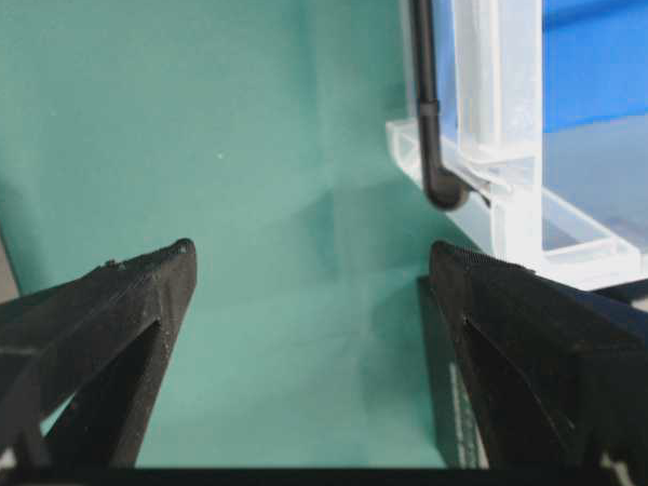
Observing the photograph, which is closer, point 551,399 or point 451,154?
point 551,399

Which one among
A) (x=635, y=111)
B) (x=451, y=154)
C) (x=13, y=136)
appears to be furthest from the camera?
(x=635, y=111)

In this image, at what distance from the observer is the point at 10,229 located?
36.2 centimetres

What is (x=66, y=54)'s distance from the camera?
1.102 ft

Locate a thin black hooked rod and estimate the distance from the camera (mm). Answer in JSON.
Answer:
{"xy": [429, 107], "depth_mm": 296}

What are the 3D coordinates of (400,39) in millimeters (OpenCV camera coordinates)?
(41, -110, 370)

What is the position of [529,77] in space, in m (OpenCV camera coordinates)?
(0.069, -0.055, 0.231)

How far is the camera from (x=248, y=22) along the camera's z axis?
0.349 meters

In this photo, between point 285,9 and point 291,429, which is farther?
point 291,429

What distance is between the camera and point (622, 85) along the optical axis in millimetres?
396

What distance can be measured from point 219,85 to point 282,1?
0.054 m

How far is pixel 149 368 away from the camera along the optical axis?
0.452 ft

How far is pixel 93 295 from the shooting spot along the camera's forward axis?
0.395ft

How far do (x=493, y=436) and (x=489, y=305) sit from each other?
25 mm

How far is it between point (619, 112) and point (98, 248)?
308mm

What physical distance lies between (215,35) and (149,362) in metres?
0.248

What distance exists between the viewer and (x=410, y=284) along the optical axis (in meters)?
0.431

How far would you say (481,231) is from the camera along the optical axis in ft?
0.969
